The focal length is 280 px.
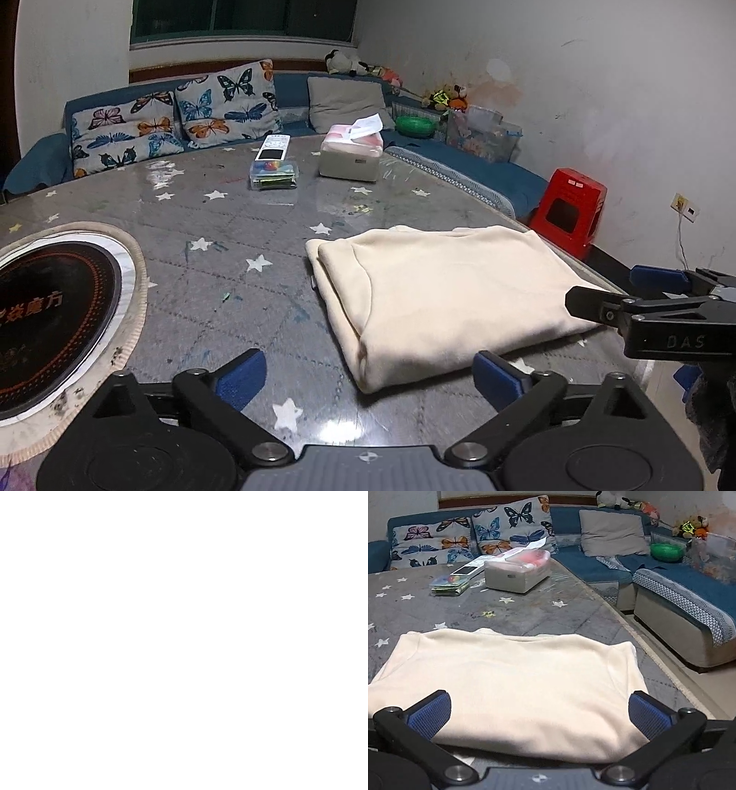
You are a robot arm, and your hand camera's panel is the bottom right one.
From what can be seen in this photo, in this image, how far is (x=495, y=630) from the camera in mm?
370

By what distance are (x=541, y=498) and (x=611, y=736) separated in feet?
6.937

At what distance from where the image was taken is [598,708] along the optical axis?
0.702ft

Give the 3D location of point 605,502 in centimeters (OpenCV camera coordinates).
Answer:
(50.0, -124.5, 224.9)

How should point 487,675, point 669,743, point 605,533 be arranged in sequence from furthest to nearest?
point 605,533, point 487,675, point 669,743

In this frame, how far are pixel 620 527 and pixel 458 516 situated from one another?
1339 millimetres

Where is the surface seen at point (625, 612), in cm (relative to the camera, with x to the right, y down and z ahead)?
(52.1, -19.4, 189.6)

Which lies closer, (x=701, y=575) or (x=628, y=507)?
(x=701, y=575)

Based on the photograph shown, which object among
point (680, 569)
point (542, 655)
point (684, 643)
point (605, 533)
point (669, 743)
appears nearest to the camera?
point (669, 743)

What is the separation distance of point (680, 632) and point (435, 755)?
1.555 m

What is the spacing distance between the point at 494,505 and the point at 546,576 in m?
1.877

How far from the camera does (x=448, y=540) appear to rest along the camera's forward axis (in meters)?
1.802

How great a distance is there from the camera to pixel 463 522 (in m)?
1.853

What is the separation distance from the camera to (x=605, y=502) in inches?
88.56

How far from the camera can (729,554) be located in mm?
1520

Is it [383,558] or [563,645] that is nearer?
[563,645]

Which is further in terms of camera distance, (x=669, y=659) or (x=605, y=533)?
(x=605, y=533)

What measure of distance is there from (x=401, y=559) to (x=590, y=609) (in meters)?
1.675

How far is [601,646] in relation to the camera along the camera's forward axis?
295 millimetres

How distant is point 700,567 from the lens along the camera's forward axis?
5.691 feet

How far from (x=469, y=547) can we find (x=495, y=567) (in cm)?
162.1

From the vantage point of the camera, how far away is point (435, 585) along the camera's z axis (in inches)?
18.34

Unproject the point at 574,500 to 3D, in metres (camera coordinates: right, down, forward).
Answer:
(0.223, -1.310, 2.358)
